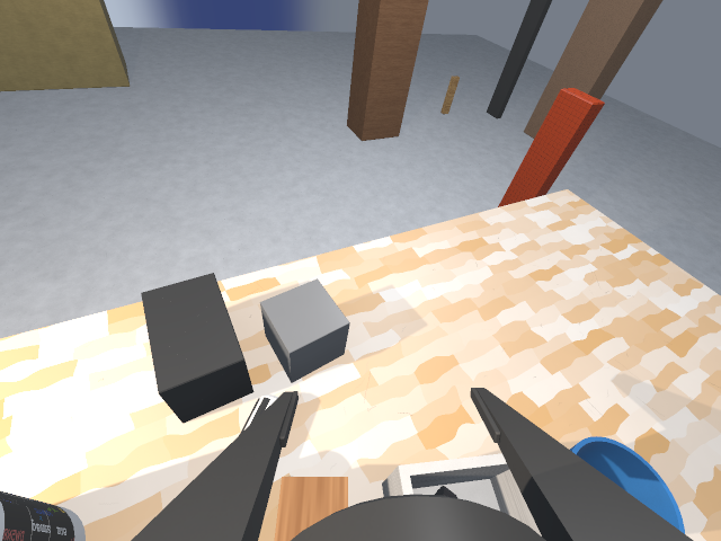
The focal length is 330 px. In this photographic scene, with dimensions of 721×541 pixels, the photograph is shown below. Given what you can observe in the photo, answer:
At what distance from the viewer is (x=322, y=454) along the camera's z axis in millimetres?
279

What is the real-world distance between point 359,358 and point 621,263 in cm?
44.4

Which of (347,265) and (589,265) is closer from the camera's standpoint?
(347,265)

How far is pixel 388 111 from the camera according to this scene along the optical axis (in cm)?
220.5

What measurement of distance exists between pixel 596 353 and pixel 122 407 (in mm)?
492

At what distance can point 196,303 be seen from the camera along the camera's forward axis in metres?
0.285

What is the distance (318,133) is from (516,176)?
1.433m

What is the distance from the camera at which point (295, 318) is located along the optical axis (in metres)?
0.295

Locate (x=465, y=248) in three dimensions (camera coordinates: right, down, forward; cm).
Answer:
(15.4, -3.2, 48.1)

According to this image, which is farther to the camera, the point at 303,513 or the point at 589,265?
the point at 589,265

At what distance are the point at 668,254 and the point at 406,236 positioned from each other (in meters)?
2.156

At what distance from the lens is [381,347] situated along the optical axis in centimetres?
35.4

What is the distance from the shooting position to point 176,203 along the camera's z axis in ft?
5.285

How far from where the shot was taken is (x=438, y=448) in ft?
0.964

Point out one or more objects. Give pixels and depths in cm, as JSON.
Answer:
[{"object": "box", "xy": [194, 347], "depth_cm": 25.8}, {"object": "block", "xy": [308, 503], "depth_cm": 21.8}]

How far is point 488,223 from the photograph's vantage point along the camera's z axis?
1.736 ft

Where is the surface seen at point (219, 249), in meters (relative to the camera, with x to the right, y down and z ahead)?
(-0.620, -0.091, 1.445)

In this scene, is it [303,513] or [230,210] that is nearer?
[303,513]
